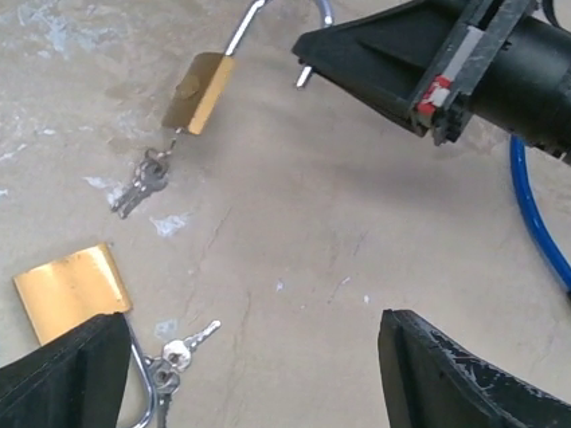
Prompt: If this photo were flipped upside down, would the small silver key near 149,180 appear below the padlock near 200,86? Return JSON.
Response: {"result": "no"}

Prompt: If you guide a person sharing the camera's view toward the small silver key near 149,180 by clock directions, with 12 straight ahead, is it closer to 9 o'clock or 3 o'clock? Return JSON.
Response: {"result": "9 o'clock"}

